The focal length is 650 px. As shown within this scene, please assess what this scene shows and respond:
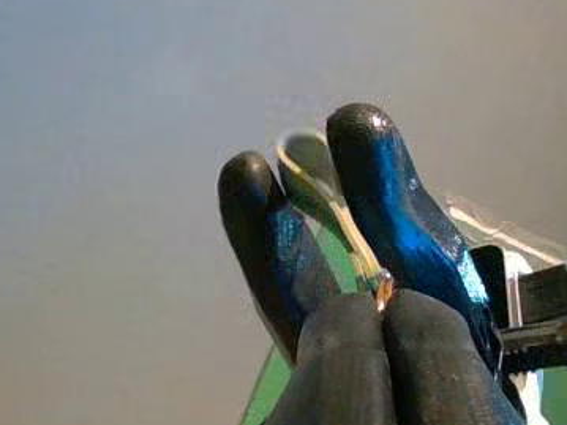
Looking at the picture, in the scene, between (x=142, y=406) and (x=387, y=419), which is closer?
(x=387, y=419)

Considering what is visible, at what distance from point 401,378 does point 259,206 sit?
7.9 centimetres

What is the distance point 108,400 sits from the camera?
1.771ft

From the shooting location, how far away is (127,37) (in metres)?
0.483

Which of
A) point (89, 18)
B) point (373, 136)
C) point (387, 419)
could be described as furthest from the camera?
point (89, 18)

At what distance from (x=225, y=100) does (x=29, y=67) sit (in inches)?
5.61

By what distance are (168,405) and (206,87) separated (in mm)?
274

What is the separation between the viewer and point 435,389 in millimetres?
66

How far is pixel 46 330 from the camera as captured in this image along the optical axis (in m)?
0.506

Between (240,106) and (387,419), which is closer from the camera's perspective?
(387,419)

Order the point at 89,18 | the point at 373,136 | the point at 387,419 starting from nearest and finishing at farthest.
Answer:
the point at 387,419
the point at 373,136
the point at 89,18

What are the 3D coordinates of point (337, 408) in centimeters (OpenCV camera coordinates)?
(0.5, 2.0, 6.3)

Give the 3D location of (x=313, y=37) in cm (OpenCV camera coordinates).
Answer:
(2.5, -14.3, 54.2)

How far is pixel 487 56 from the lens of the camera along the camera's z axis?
625 mm

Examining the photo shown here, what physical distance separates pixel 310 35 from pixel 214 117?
0.346 feet

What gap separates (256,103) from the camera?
0.535m

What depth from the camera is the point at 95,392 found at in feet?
1.749

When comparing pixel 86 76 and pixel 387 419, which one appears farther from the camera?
pixel 86 76

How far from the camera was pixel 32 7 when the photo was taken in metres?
0.454

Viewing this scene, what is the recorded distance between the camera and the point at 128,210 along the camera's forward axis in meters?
0.511

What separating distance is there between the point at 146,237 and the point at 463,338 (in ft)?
1.523

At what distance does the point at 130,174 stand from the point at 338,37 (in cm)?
20.7

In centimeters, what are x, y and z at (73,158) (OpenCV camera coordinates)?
(-15.3, -3.8, 48.6)
